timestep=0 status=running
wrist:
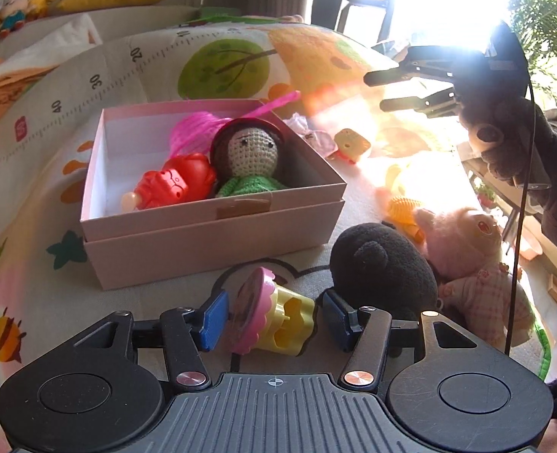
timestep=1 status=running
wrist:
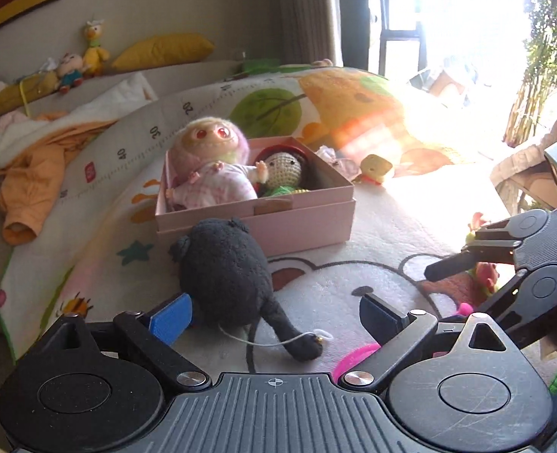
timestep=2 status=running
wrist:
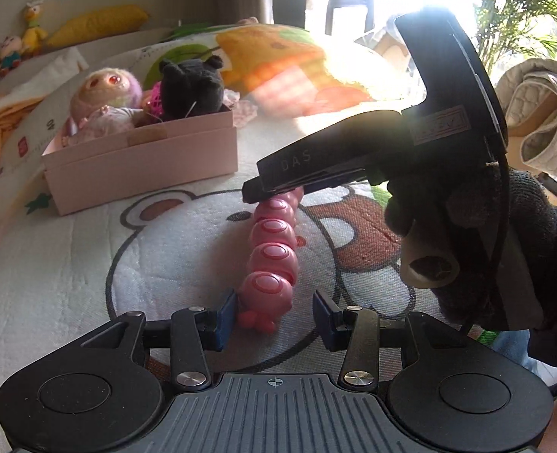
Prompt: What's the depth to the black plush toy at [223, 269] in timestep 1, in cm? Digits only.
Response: 18.9

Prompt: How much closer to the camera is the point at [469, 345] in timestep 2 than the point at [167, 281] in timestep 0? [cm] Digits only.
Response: 13.6

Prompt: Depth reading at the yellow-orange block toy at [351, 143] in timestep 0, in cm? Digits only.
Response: 39.4

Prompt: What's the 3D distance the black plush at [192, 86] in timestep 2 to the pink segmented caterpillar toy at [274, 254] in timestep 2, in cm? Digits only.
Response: 19.2

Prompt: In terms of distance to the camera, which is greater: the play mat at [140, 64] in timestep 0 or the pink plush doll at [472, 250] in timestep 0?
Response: play mat

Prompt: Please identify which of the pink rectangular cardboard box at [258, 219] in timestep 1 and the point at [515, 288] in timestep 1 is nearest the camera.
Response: point at [515, 288] in timestep 1

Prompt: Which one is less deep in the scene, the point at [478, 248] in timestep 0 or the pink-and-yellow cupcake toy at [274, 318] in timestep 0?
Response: pink-and-yellow cupcake toy at [274, 318] in timestep 0

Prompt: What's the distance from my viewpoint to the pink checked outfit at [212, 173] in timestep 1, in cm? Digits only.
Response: 28.4

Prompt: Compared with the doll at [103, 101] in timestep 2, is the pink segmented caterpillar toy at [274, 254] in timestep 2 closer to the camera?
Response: Yes

